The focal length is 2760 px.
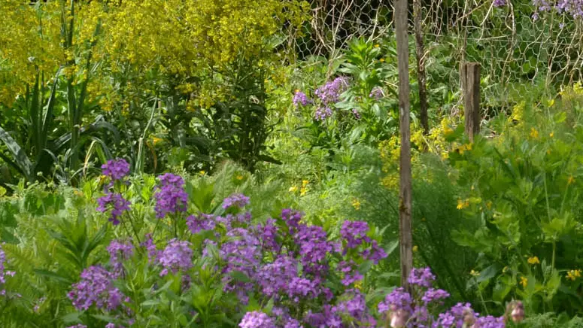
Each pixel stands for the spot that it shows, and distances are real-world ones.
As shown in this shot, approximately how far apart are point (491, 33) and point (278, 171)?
8.66 feet

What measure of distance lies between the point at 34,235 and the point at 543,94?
3207 mm

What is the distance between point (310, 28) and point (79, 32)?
96.5 inches

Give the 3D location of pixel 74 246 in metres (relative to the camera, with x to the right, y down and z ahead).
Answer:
(-0.49, 0.19, 6.33)

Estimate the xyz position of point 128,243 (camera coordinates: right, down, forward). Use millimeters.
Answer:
(-363, 176, 6172)

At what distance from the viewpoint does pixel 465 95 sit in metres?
8.25

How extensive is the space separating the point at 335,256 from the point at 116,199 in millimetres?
535

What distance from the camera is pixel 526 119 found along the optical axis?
8.10m

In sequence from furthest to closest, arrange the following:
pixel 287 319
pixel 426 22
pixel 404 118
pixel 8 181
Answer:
1. pixel 426 22
2. pixel 8 181
3. pixel 404 118
4. pixel 287 319

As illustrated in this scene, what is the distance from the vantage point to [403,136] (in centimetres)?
647

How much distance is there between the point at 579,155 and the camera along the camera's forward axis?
6.79 meters

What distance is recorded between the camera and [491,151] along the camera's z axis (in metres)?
6.94

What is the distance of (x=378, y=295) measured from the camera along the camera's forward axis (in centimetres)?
608

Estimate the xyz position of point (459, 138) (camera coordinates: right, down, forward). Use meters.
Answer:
(0.43, -0.06, 7.09)

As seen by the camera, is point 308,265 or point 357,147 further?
point 357,147

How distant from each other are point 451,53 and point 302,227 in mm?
7073

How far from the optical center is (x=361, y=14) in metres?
14.5

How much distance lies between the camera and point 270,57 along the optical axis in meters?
11.0

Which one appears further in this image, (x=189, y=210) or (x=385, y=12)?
(x=385, y=12)

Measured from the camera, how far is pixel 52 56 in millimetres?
10511

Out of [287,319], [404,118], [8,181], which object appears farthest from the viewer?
[8,181]

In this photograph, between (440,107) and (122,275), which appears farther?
(440,107)

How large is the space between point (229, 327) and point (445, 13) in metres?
8.13
